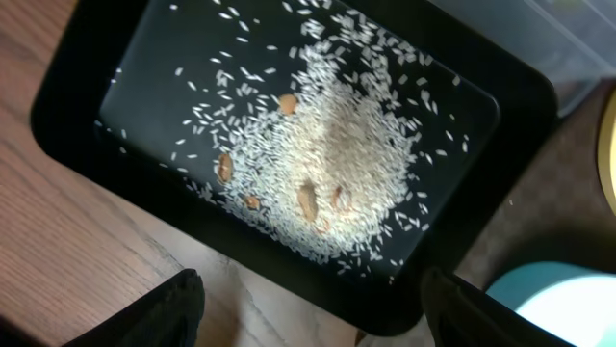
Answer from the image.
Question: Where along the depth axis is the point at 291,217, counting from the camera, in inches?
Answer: The camera is 9.0 inches from the point at 291,217.

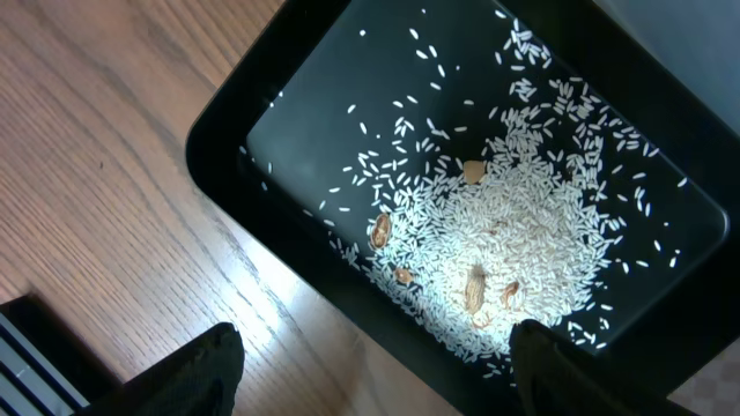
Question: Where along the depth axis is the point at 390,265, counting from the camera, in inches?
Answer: The camera is 9.0 inches from the point at 390,265.

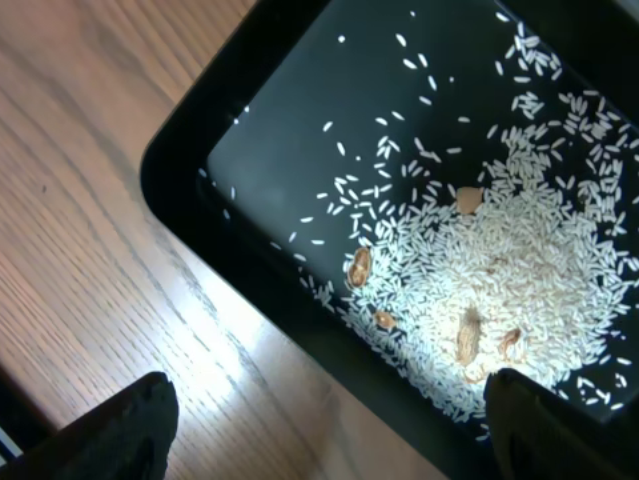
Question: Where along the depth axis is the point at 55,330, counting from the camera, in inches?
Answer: The camera is 10.2 inches from the point at 55,330.

